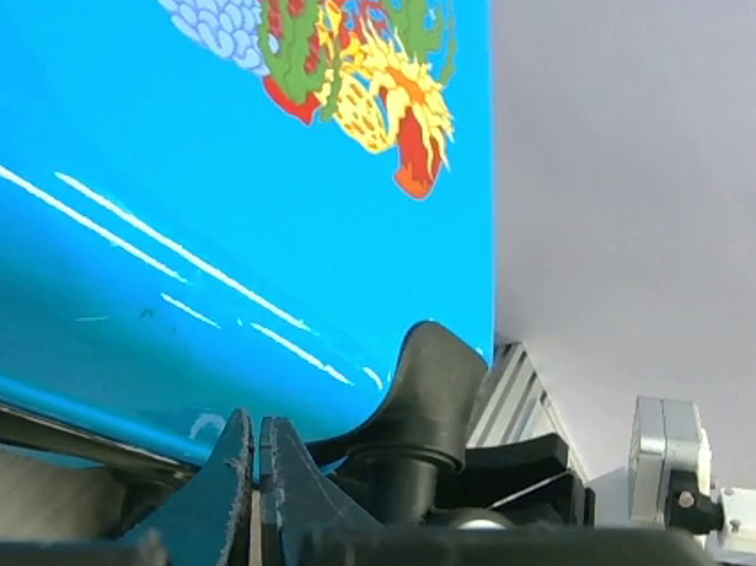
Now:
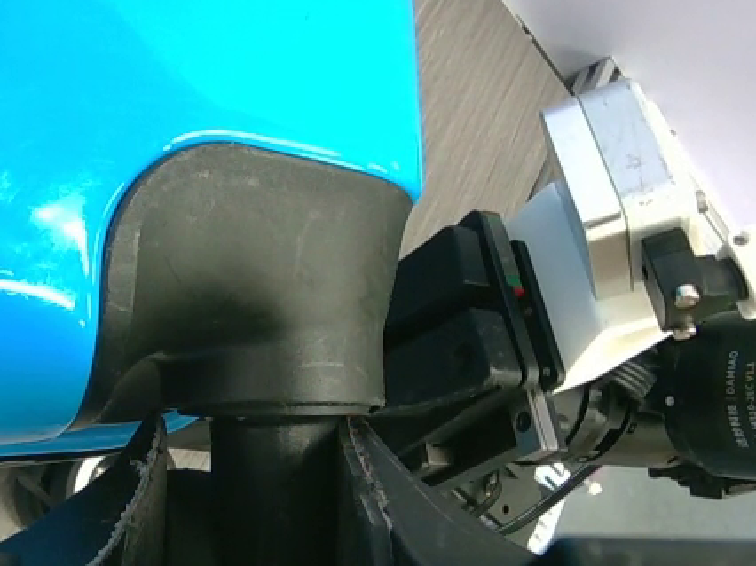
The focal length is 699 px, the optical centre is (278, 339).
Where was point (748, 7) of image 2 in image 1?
[622, 335]
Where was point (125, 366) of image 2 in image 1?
[383, 417]
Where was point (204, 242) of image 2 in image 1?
[425, 370]
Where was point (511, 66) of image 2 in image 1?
hidden
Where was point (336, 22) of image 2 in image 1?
[475, 291]
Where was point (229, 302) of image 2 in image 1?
[429, 400]
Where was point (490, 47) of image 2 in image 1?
hidden
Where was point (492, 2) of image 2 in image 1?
hidden
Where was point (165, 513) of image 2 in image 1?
on the gripper
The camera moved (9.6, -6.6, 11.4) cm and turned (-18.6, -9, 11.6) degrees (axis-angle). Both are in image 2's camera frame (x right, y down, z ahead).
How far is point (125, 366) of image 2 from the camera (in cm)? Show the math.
In image 1: (383, 417)
Lens distortion: small
Without the rotation = (383, 417) rotated by (18.6, 9, -11.6) degrees = (494, 151)
Shift in x = 494 - 125 = 369 px
Pixels from centre = 494 - 278 = 216 px
Depth = (focal length * move right - pixels from centre * move ahead) / shift = (699 * 9.6 - 216 * 11.4) / 369 = (6710.4 - 2462.4) / 369 = 4248 / 369 = 11.5 cm
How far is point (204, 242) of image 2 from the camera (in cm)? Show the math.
In image 1: (425, 370)
Lens distortion: small
Without the rotation = (425, 370) rotated by (18.6, 9, -11.6) degrees = (534, 89)
Shift in x = 534 - 204 = 330 px
Pixels from centre = 534 - 278 = 256 px
Depth = (focal length * move right - pixels from centre * move ahead) / shift = (699 * 9.6 - 256 * 11.4) / 330 = (6710.4 - 2918.4) / 330 = 3792 / 330 = 11.5 cm
